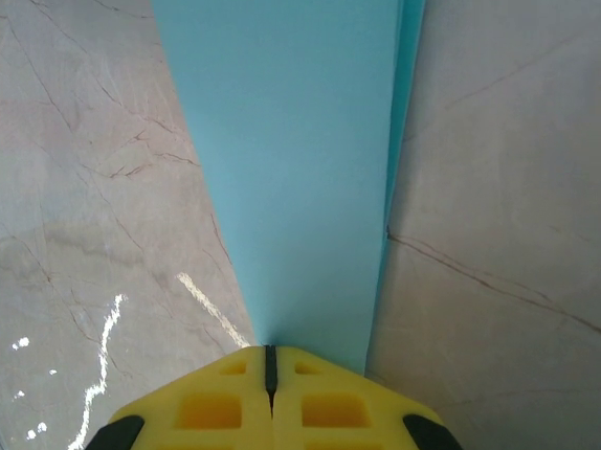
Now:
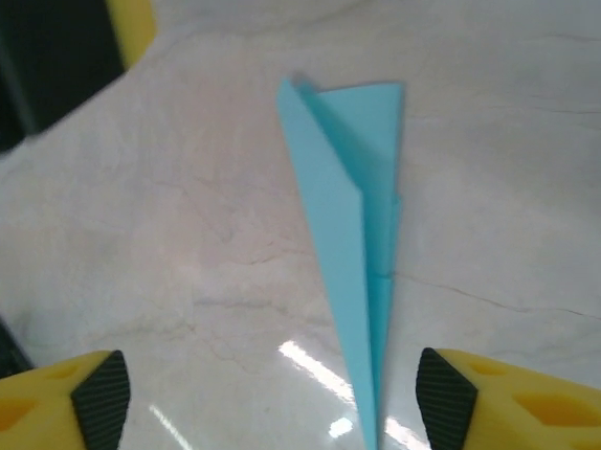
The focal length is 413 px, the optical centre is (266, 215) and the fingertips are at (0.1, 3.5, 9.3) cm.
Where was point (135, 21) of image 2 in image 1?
out of view
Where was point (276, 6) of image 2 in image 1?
out of view
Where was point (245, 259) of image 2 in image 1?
[104, 167]
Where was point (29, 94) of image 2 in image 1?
out of view
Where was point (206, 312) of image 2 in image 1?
[62, 257]
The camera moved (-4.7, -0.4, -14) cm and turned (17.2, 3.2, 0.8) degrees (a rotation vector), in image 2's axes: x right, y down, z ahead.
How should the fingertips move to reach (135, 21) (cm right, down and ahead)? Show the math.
Match in image 1: out of view, so can't triangulate
Depth by eye ≈ 13.1 cm
Right of the camera = (x - centre x) * depth / focal length = (135 - 266) * 13.1 / 413 = -4.2 cm
Down from the camera = (y - centre y) * depth / focal length = (21 - 215) * 13.1 / 413 = -6.2 cm
From the fingertips = (right, down, depth) - fingertips = (-4.2, -6.2, 13.1) - (0.1, 3.5, 9.3) = (-4.3, -9.7, 3.8) cm
Between the fingers? no
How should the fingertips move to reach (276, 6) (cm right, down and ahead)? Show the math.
Match in image 1: out of view, so can't triangulate
Depth by eye ≈ 26.9 cm
Right of the camera ≈ 0.7 cm
Down from the camera ≈ -13.8 cm
From the fingertips = (right, down, depth) - fingertips = (0.7, -13.8, 26.9) - (0.1, 3.5, 9.3) = (0.6, -17.3, 17.6) cm
Between the fingers? no
